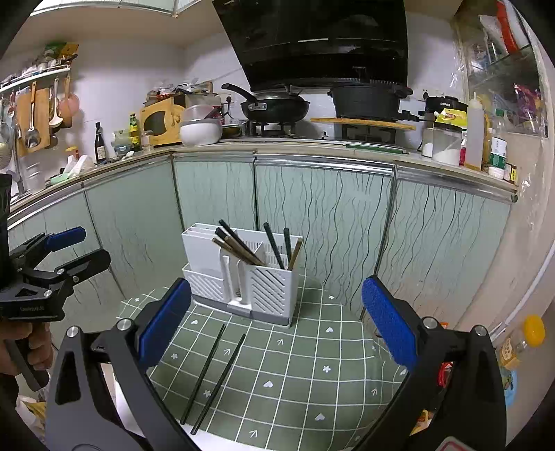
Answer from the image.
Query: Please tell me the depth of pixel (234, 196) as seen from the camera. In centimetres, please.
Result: 79.8
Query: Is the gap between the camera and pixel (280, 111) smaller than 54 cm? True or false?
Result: False.
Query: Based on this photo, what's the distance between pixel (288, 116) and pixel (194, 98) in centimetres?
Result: 59.4
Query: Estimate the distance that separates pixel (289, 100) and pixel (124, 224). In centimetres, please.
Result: 85.7
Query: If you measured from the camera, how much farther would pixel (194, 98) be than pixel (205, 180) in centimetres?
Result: 17.1
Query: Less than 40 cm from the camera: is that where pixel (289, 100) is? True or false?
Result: False.
